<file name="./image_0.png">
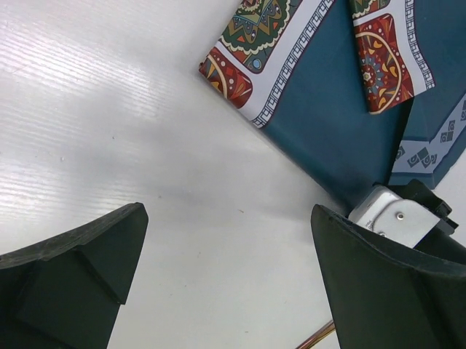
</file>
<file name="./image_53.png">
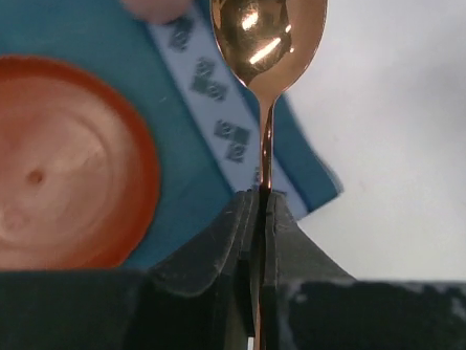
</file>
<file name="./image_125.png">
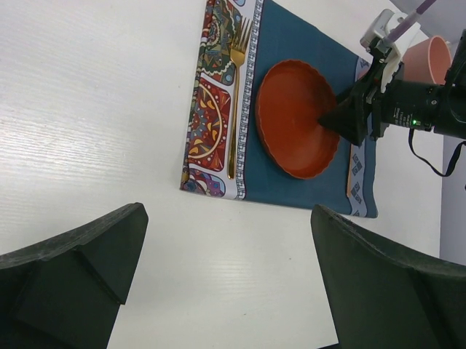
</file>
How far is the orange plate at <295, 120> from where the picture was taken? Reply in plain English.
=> The distance between the lens and the orange plate at <295, 120> is 0.434 m.
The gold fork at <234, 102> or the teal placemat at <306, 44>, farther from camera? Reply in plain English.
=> When the gold fork at <234, 102> and the teal placemat at <306, 44> are compared by camera distance, the farther is the teal placemat.
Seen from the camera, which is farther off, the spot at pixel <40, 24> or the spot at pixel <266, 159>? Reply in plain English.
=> Between the spot at pixel <40, 24> and the spot at pixel <266, 159>, the more distant from the lens is the spot at pixel <266, 159>.
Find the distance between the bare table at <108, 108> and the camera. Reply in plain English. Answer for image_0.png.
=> The depth of the bare table at <108, 108> is 0.240 m.
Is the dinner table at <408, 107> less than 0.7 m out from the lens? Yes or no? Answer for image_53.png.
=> Yes
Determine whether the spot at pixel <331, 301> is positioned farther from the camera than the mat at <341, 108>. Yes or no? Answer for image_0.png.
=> No
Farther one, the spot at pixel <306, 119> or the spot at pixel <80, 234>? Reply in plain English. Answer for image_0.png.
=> Between the spot at pixel <306, 119> and the spot at pixel <80, 234>, the one lying at greater depth is the spot at pixel <306, 119>.
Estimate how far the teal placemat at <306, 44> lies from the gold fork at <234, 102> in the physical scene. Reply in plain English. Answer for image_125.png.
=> Straight-line distance, the gold fork at <234, 102> to the teal placemat at <306, 44>: 0.182 m.
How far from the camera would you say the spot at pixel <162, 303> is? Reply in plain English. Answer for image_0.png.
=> The camera sees the spot at pixel <162, 303> at a depth of 0.308 m.
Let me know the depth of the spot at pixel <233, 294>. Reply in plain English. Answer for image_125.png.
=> The distance between the lens and the spot at pixel <233, 294> is 0.370 m.
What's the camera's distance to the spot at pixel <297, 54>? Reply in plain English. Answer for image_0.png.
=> The estimated depth of the spot at pixel <297, 54> from the camera is 0.291 m.
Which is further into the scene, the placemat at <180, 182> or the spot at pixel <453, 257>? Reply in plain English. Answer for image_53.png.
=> Between the placemat at <180, 182> and the spot at pixel <453, 257>, the object deeper in the scene is the spot at pixel <453, 257>.
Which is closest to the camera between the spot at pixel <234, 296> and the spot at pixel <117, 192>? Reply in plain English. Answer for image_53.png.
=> In the comparison between the spot at pixel <234, 296> and the spot at pixel <117, 192>, the closer to the camera is the spot at pixel <234, 296>.
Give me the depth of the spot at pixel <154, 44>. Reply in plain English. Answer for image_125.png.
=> Relative to the camera, the spot at pixel <154, 44> sits at a depth of 0.319 m.
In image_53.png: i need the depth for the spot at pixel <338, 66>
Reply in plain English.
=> Seen from the camera, the spot at pixel <338, 66> lies at a depth of 0.380 m.
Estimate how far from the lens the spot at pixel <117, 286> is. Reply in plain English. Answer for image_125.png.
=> The spot at pixel <117, 286> appears at a camera distance of 0.118 m.
